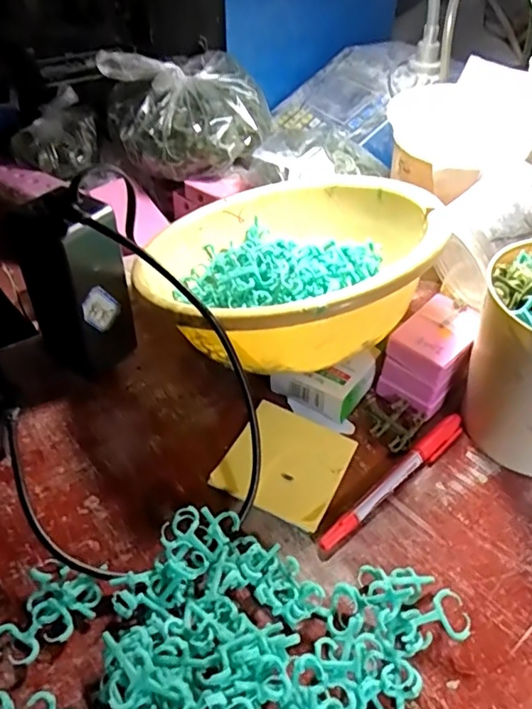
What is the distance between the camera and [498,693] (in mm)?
274

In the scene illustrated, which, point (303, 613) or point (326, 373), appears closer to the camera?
point (303, 613)

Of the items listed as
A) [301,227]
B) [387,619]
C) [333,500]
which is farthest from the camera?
[301,227]

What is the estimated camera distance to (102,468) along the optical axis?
0.366 metres

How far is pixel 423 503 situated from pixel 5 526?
0.257 meters

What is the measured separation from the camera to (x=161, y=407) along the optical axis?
1.326 feet

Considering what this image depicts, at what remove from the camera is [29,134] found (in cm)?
56.4

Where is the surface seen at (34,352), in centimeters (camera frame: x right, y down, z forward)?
(-18.8, -0.2, 44.9)

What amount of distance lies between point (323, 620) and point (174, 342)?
9.50 inches

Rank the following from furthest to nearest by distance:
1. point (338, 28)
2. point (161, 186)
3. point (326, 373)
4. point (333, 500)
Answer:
point (338, 28) → point (161, 186) → point (326, 373) → point (333, 500)

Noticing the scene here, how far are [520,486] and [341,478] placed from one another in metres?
0.118

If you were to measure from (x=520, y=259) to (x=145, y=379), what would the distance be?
27.6 centimetres

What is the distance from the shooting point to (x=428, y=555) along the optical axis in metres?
0.326

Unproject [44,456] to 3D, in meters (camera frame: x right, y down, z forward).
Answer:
(-0.149, 0.069, 0.372)

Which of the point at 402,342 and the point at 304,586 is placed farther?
the point at 402,342

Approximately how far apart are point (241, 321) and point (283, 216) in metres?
0.200

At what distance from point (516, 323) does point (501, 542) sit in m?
0.133

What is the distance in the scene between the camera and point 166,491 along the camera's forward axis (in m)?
0.353

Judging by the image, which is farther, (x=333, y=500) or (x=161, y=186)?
(x=161, y=186)

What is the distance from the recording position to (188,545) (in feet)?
1.002

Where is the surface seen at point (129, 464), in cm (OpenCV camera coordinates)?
(-9.1, 7.3, 36.9)

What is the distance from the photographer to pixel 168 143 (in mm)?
526

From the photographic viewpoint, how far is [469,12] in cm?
84.0
